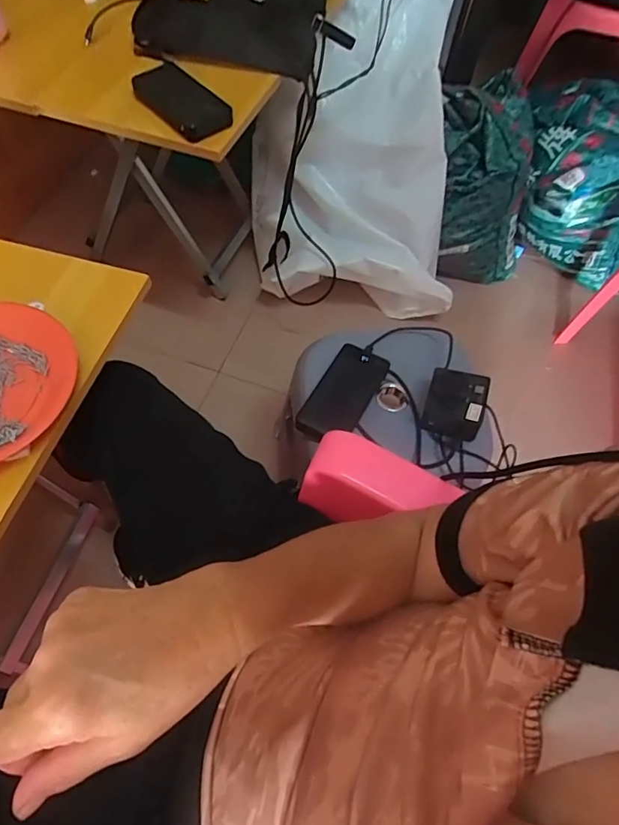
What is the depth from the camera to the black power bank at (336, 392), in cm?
72.3
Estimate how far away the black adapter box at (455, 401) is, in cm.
68.8
